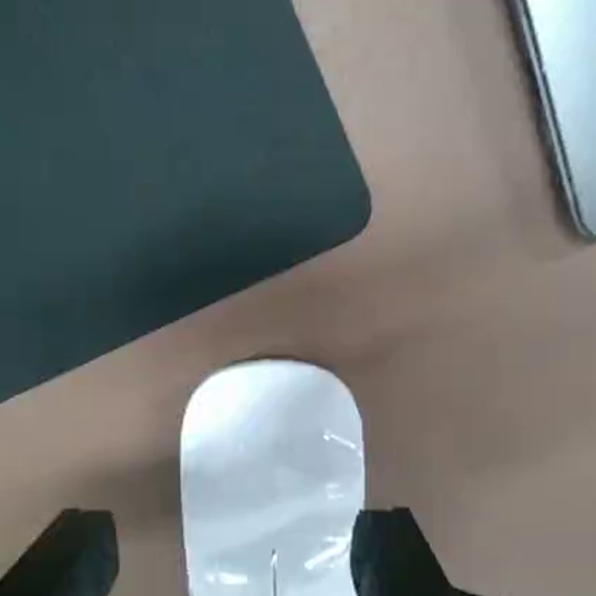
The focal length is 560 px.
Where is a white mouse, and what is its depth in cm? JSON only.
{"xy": [272, 429], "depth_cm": 17.4}
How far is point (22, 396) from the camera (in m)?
0.186
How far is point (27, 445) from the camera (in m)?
0.192
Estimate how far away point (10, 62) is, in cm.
15.6
